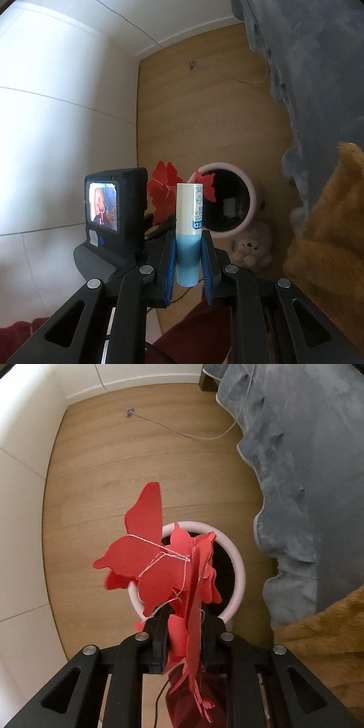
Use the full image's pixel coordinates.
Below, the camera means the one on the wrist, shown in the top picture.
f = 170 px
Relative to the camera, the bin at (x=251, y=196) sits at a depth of 34.3 centimetres.
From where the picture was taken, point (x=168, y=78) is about 73.4 centimetres away.
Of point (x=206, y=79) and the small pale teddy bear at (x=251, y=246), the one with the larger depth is point (x=206, y=79).
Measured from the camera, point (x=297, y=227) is 32.0 centimetres away.
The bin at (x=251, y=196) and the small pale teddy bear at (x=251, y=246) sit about 22.0 centimetres from each other.
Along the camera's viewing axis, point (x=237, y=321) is 4.4 centimetres out.
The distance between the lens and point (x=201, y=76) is 64.9 centimetres.
